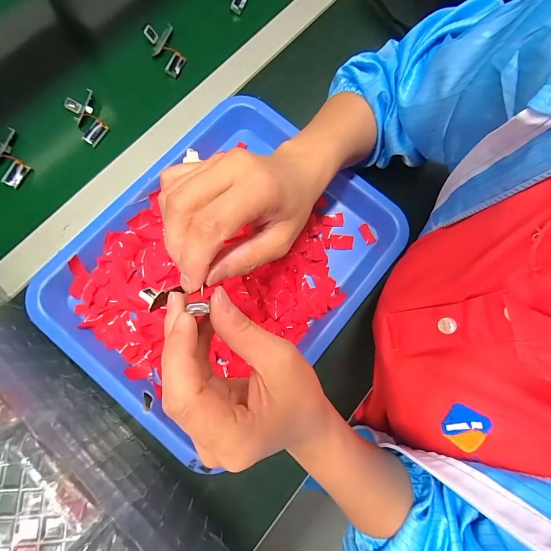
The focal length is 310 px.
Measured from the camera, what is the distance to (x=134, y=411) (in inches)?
11.19

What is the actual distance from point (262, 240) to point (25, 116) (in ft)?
4.18

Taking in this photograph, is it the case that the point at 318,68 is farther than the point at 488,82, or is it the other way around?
the point at 318,68

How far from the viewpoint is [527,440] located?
160 mm

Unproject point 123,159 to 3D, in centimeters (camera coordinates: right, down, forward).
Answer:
(-18.2, -13.9, 37.6)

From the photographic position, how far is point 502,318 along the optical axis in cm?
18.3

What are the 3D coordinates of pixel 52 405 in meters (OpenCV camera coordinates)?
(-0.176, 0.102, 0.248)

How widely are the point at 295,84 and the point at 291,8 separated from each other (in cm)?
10.2

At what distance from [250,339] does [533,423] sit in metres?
0.15

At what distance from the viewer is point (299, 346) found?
1.053 feet

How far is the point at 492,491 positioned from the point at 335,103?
30.6 cm

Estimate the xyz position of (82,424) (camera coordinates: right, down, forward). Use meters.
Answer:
(-0.159, 0.123, 0.258)

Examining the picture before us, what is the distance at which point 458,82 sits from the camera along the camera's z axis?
23.3 cm

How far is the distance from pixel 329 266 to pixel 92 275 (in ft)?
0.84

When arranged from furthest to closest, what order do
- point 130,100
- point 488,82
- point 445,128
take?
point 130,100, point 445,128, point 488,82

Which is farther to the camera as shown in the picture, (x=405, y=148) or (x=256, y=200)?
(x=405, y=148)

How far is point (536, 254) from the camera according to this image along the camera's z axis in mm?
150

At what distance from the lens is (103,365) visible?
11.69 inches

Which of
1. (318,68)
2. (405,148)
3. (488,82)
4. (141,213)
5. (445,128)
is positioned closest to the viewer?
(488,82)

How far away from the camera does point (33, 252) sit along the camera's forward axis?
341mm

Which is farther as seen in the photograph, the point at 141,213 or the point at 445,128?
the point at 141,213

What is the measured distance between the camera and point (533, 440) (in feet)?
0.52

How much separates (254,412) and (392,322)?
5.75 inches
